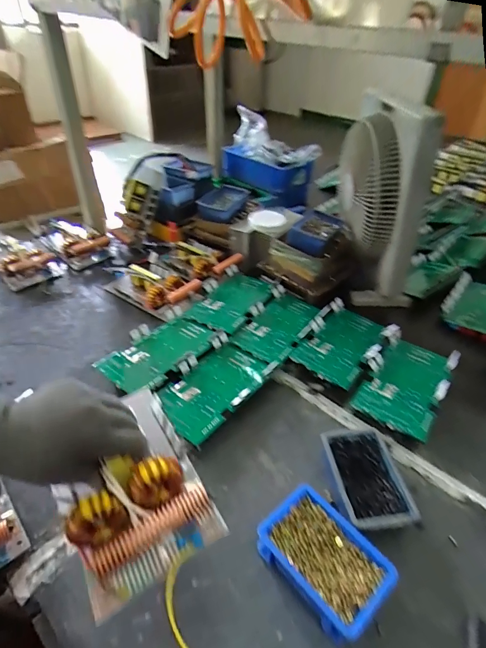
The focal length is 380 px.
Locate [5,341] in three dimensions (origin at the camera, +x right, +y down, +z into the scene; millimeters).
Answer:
(-504, 37, 804)

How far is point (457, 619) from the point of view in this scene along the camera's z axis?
45.8cm

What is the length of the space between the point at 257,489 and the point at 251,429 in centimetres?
11.5

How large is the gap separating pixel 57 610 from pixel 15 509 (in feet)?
0.50

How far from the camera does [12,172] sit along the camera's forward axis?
1.32 metres

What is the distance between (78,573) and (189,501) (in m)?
0.28

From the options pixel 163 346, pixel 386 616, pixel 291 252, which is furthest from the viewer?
pixel 291 252

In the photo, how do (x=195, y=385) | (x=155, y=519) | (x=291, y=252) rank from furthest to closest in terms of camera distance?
1. (x=291, y=252)
2. (x=195, y=385)
3. (x=155, y=519)

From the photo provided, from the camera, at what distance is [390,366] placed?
2.506 ft

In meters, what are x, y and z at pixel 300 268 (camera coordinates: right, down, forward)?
(0.138, -0.132, 0.912)

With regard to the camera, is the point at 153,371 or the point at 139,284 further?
the point at 139,284

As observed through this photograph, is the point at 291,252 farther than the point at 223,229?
No

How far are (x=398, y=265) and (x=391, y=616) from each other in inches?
26.79

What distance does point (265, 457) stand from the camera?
0.62 m

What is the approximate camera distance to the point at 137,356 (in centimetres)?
72.9

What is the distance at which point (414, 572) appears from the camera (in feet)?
1.64

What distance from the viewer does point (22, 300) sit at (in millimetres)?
912

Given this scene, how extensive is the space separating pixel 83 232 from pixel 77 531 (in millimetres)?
908

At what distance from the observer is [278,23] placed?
0.53 m

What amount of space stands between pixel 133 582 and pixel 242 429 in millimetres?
363

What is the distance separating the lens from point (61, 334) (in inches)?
31.74

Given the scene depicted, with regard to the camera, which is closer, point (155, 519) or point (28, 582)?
point (155, 519)

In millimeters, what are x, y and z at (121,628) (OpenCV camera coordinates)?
(-140, 351, 438)
